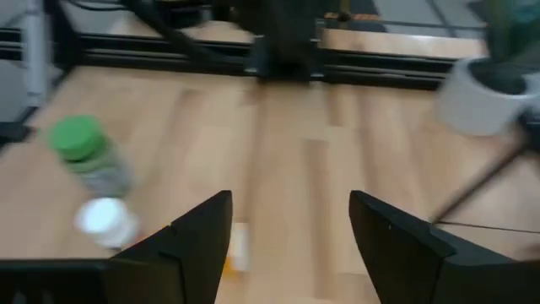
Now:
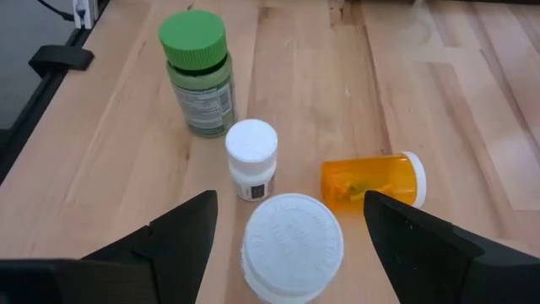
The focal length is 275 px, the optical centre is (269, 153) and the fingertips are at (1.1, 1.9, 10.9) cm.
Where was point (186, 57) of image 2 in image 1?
[66, 152]
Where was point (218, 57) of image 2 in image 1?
[85, 152]
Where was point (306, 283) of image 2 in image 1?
out of view
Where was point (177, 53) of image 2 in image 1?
[58, 150]
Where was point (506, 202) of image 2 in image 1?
[333, 266]
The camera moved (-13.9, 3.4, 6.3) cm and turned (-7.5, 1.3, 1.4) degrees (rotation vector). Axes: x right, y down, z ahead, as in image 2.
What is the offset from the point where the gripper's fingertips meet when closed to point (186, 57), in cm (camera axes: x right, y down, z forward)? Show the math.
Match in image 1: (66, 152)
Lens distortion: small
With the camera's turn undone = (66, 152) rotated by (7.5, -1.3, -1.4) degrees = (54, 121)
Parallax in x = 54 - 186 = -132 px
Pixels from centre = 54 - 269 = -215 px
Depth = (focal length · move right - pixels from centre · move ahead) / parallax = (275 · (-13.9) - (-215) · 6.3) / (-132) = (-3822.5 - (-1354.5)) / (-132) = -2468 / (-132) = 18.7 cm
Right of the camera = (x - centre x) · depth / focal length = (186 - 269) · 18.7 / 275 = -5.6 cm
Down from the camera = (y - centre y) · depth / focal length = (57 - 153) · 18.7 / 275 = -6.5 cm
From the fingertips = (right, down, depth) - fingertips = (-5.6, -6.5, 18.7) - (1.1, 1.9, 10.9) = (-6.7, -8.4, 7.8) cm
Would closing now pinch that exact spot? no
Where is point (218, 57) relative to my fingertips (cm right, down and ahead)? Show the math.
Match in image 1: (85, 152)
Lens distortion: small
With the camera's turn undone = (85, 152) rotated by (7.5, -1.3, -1.4) degrees = (74, 120)
Parallax in x = 74 - 218 = -144 px
Pixels from centre = 74 - 269 = -195 px
Depth = (focal length · move right - pixels from centre · move ahead) / parallax = (275 · (-13.9) - (-195) · 6.3) / (-144) = (-3822.5 - (-1228.5)) / (-144) = -2594 / (-144) = 18.0 cm
Right of the camera = (x - centre x) · depth / focal length = (218 - 269) · 18.0 / 275 = -3.3 cm
Down from the camera = (y - centre y) · depth / focal length = (57 - 153) · 18.0 / 275 = -6.3 cm
From the fingertips = (right, down, depth) - fingertips = (-3.3, -6.3, 18.0) - (1.1, 1.9, 10.9) = (-4.4, -8.2, 7.1) cm
Would closing now pinch that exact spot? no
